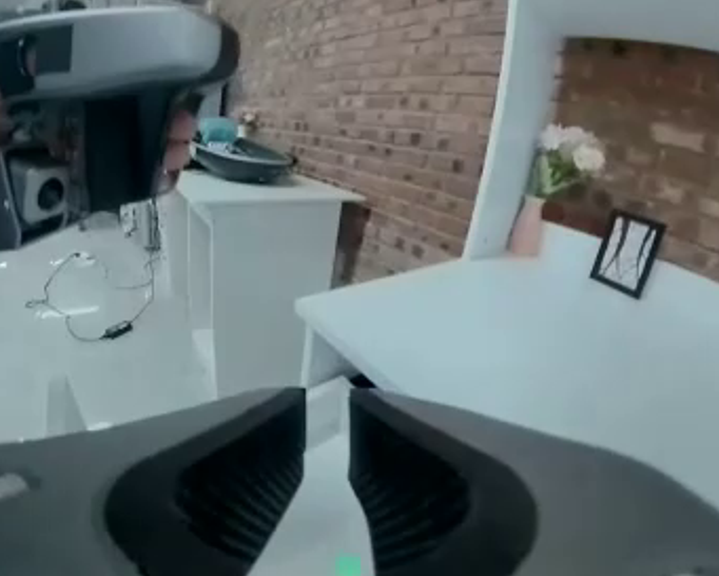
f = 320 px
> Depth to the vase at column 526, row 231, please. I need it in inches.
27in
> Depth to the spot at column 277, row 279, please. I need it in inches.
42in
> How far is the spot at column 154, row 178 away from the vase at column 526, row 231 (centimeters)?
74cm
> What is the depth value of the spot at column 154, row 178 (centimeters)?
13cm
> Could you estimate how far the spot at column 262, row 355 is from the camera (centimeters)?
119cm
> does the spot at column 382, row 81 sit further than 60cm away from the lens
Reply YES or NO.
YES
